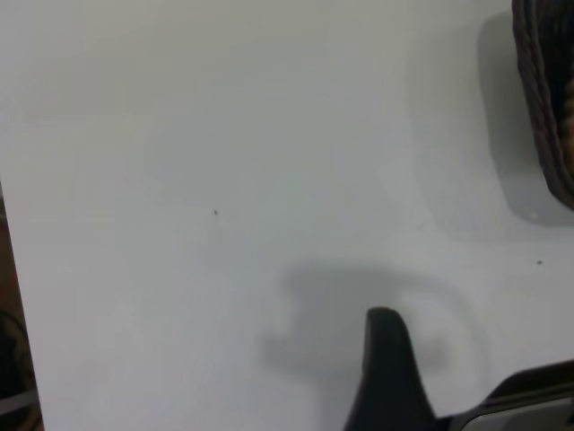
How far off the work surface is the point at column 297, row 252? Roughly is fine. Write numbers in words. zero centimetres
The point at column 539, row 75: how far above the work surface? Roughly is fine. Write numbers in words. nine centimetres
